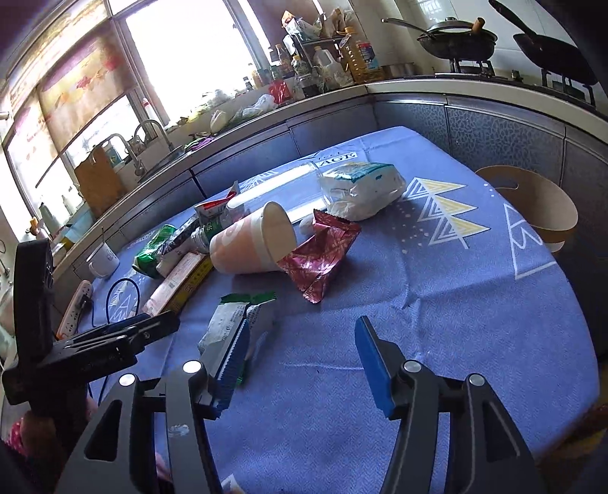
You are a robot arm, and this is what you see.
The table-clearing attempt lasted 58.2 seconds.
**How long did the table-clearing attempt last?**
It lasted 58.2 seconds.

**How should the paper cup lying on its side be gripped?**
Gently, to avoid crushing it

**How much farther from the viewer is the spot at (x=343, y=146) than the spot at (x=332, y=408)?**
33.0 cm

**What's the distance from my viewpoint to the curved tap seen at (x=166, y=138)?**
91.8 cm

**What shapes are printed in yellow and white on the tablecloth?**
Triangles

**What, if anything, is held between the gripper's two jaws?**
Nothing

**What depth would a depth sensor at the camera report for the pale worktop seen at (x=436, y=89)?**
43.2 cm

